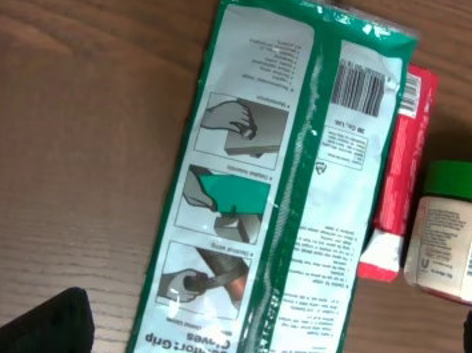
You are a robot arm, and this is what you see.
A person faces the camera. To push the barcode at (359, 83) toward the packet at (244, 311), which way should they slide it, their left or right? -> right
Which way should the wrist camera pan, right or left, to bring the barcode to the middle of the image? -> right
